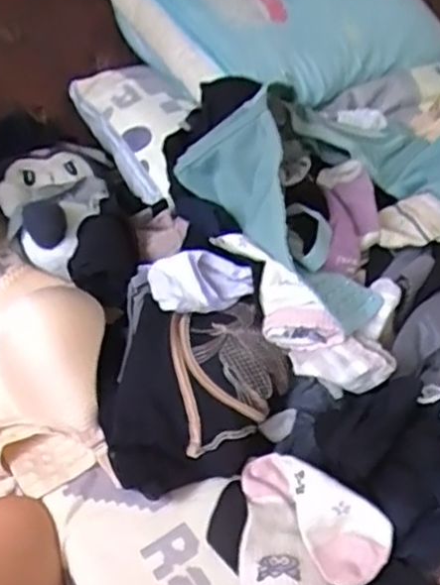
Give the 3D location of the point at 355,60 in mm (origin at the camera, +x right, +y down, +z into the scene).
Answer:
(191, -327, 952)

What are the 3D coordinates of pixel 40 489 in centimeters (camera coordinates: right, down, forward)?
(-16.6, 18.2, 61.9)

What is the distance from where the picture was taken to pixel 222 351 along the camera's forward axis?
23.66 inches

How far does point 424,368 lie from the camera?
63.1 cm

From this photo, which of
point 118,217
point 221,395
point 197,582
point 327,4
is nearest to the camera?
point 197,582

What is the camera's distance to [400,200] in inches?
27.31

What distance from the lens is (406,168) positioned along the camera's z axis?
28.99 inches

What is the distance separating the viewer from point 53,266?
2.479 ft

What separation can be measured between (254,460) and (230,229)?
0.745ft

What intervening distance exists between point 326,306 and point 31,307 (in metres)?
0.277

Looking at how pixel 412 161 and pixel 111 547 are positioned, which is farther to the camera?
pixel 412 161

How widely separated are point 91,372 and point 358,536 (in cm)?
27.6

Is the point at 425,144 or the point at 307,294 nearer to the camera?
the point at 307,294

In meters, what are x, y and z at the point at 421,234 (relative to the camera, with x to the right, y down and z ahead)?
(0.207, -0.059, 0.682)

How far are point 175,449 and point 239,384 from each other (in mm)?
81

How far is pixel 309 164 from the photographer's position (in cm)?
73.0

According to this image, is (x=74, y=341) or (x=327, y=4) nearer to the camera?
(x=74, y=341)

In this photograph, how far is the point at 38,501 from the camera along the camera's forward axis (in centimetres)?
59.9

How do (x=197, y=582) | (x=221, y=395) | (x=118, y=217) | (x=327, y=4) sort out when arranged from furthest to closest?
(x=327, y=4), (x=118, y=217), (x=221, y=395), (x=197, y=582)

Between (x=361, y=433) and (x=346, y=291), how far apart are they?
13.2 cm

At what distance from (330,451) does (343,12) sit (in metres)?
0.675

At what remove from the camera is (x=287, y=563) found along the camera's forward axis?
51.4cm

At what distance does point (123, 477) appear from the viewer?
591 mm
